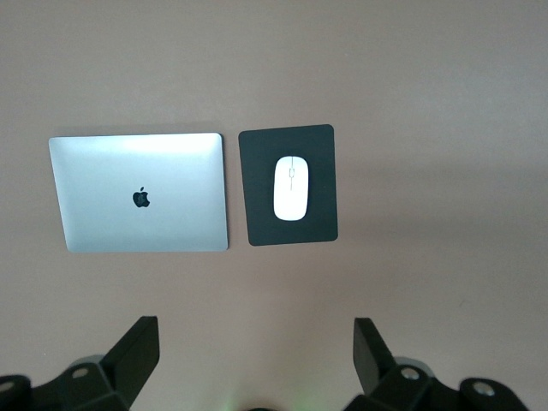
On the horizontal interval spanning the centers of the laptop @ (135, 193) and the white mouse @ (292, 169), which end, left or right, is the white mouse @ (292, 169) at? Right.
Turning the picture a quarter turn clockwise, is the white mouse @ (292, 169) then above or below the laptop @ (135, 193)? Below.
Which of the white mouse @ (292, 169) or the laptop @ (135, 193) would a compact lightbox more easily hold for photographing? The white mouse.
